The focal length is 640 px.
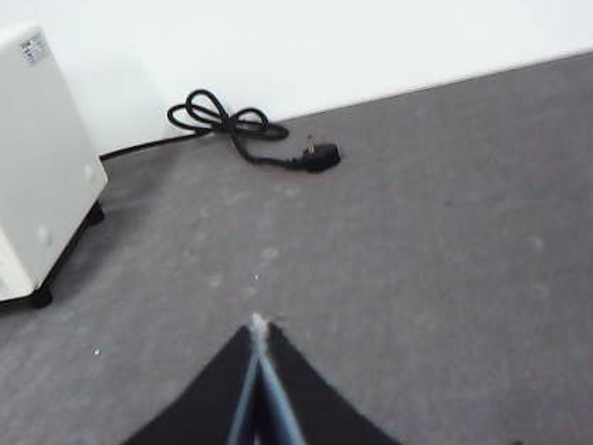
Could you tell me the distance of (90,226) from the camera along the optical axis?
65.6 centimetres

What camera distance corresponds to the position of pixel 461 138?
61.9 centimetres

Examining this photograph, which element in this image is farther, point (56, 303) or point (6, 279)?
point (56, 303)

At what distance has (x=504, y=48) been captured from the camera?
734mm

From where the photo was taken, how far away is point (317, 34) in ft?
2.415

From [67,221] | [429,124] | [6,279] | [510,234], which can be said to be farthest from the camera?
[429,124]

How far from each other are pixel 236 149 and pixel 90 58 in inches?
8.31

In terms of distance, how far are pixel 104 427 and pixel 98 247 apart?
9.83 inches

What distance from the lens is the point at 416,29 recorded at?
0.728 m

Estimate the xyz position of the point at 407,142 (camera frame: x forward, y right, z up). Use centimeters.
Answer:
(64.4, 11.1, 8.0)

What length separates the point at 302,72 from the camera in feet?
2.495

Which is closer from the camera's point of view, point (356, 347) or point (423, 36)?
point (356, 347)

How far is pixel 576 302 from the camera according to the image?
389mm

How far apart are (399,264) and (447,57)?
36.6cm

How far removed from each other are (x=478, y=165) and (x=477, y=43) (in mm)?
230

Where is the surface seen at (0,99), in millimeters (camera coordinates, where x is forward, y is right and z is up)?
(507, -240, 100)

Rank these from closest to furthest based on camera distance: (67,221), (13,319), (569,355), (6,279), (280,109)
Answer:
(569,355) → (6,279) → (13,319) → (67,221) → (280,109)

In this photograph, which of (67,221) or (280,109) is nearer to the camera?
(67,221)

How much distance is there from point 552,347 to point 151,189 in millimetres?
469

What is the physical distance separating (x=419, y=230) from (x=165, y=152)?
40.5 cm

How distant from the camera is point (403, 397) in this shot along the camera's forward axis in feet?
1.169

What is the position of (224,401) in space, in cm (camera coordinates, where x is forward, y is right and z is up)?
(9.5, -1.1, -2.7)

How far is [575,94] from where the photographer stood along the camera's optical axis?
64.3 centimetres
